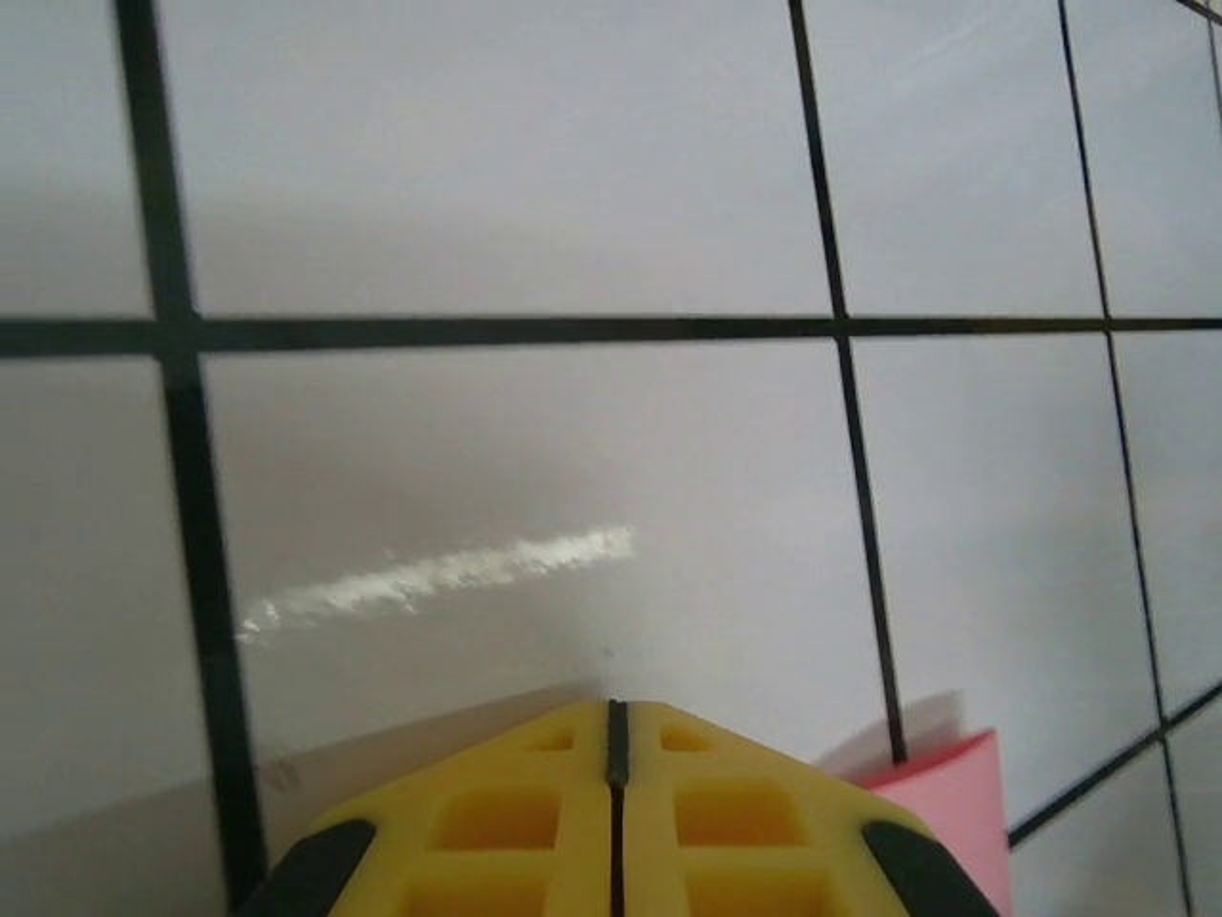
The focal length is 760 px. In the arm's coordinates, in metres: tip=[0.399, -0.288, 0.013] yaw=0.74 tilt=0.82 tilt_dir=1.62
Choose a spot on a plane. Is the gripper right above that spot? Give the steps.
Plane: at (949, 812)
Where the gripper would land: (601, 732)
Offset right in the picture ≈ 0.065 m
Offset up in the picture ≈ -0.019 m
Picture right, in the arm's axes = (cos(yaw), sin(yaw)) = (cos(0.74), sin(0.74)) = (0.738, 0.674)
Picture up, in the arm's axes = (-sin(yaw), cos(yaw)) = (-0.674, 0.738)
Move = offset right × picture right + offset up × picture up = 0.065 × (0.738, 0.674) + (-0.019) × (-0.674, 0.738) = (0.061, 0.030) m
Target = tip + move = (0.399, -0.288) + (0.061, 0.030) = (0.460, -0.258) m
Length of the move = √(0.061² + 0.030²) = 0.068 m
Lined up (within 0.02 m)? 0.068 ≥ 0.02, so no
